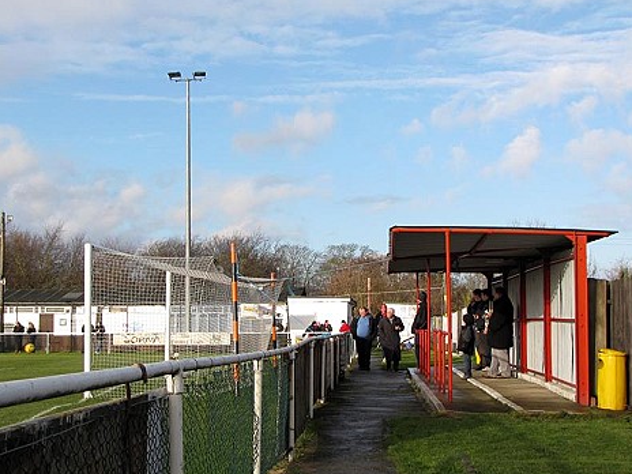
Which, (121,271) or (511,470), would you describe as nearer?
(511,470)

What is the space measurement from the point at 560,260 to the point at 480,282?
1584 inches

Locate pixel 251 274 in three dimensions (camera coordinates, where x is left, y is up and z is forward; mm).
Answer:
(5019, -2909, 79069)

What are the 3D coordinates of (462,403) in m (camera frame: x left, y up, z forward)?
(-2.15, -2.45, 15.02)

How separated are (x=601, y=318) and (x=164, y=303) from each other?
7.78 m

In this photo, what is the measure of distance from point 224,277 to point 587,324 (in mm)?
8110

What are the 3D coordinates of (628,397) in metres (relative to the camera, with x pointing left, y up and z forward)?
(-4.12, -2.11, 13.52)

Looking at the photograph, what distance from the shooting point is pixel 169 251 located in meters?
71.9

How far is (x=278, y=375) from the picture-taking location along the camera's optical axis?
31.4 ft

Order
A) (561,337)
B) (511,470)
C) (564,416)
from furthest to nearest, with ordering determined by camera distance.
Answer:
(561,337)
(564,416)
(511,470)

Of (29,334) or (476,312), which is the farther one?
(29,334)

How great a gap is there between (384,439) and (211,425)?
6701mm

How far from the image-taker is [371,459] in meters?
10.7

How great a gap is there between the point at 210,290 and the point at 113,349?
3654 mm

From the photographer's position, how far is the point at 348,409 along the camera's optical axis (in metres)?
16.3

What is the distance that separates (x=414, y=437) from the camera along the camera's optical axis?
11.8 m

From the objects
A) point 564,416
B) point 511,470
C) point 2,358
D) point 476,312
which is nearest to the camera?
point 511,470

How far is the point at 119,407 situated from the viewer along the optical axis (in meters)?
3.51

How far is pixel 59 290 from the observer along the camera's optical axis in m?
74.9

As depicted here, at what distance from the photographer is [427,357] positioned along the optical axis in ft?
71.8

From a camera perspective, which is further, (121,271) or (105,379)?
(121,271)

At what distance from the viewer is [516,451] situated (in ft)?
33.0

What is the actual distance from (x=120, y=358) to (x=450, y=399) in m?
5.59
